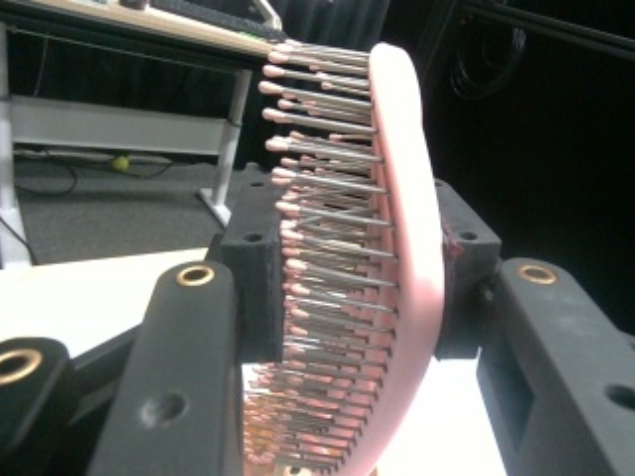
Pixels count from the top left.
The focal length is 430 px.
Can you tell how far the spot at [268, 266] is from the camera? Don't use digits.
Eight centimetres.
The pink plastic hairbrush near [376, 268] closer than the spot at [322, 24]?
Yes.
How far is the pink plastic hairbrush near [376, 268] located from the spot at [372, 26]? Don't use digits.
Two hundred thirty-eight centimetres.
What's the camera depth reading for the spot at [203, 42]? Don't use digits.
Ninety-nine centimetres.
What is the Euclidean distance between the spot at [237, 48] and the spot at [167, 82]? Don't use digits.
Sixty-eight centimetres.
